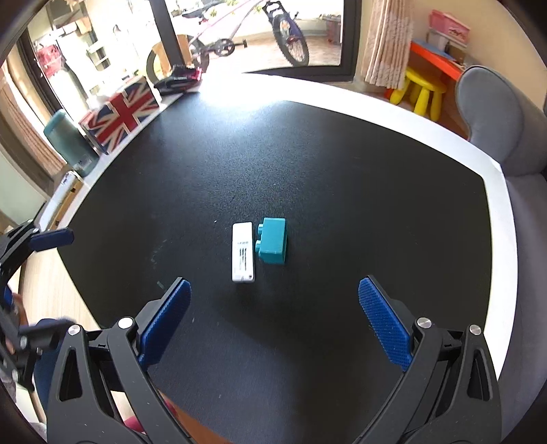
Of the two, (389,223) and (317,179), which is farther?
(317,179)

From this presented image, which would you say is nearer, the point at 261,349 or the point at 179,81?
the point at 261,349

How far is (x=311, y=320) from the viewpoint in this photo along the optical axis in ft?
0.55

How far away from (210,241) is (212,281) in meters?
0.04

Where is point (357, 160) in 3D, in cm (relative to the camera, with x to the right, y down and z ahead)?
(10.7, -7.8, 24.5)

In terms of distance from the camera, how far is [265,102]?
1.073ft

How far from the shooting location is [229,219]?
222 millimetres

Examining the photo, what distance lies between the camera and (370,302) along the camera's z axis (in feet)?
0.32

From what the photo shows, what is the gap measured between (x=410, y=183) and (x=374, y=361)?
0.21m

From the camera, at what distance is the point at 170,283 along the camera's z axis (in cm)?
19.3

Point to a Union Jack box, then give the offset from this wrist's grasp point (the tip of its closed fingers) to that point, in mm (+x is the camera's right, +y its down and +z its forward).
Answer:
(119, 113), offset (-315, -258, 173)

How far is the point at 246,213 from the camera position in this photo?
22.3cm

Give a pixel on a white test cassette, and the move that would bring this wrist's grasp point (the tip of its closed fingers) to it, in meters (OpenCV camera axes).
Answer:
(242, 252), offset (-0.029, -0.008, 0.063)

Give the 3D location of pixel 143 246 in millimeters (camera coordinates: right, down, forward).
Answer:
(-155, 30, 217)

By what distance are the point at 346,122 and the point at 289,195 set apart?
0.16 m

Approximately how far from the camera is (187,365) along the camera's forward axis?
15.2 cm

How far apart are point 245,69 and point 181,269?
1.45 m

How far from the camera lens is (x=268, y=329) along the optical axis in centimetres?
16.6

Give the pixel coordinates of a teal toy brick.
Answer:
(272, 245)

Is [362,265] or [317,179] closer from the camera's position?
[362,265]
